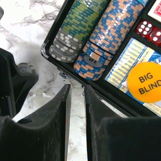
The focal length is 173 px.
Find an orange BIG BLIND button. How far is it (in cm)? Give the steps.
Pixel: (148, 82)
Opposite edges: (139, 101), (157, 64)
Apparent span = √((157 - 139)² + (101 - 64)²) = 41 px
Real span ≈ 4.9 cm
Depth = focal length × real span / apparent span = 173 × 4.9 / 41 = 20.7 cm
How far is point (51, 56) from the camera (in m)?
0.25
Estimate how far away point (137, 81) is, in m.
0.21
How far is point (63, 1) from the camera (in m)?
0.27
